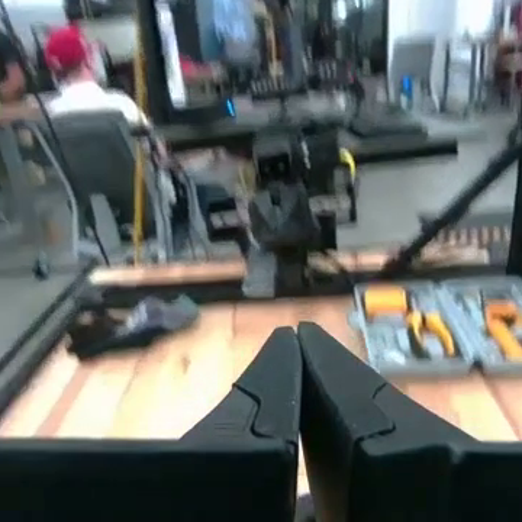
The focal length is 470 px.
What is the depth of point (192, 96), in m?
1.11
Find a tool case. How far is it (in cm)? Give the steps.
Location: (399, 306)
Opposite edges: (362, 332), (463, 326)
Span in the image = sqrt((463 - 362)**2 + (332 - 326)**2) = 101 px
Real span ~ 13.4 cm
Distance = focal length * real span / span in the image = 470 * 13.4 / 101 = 62.4 cm
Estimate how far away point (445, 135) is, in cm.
109.7
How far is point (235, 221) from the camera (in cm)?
58.7
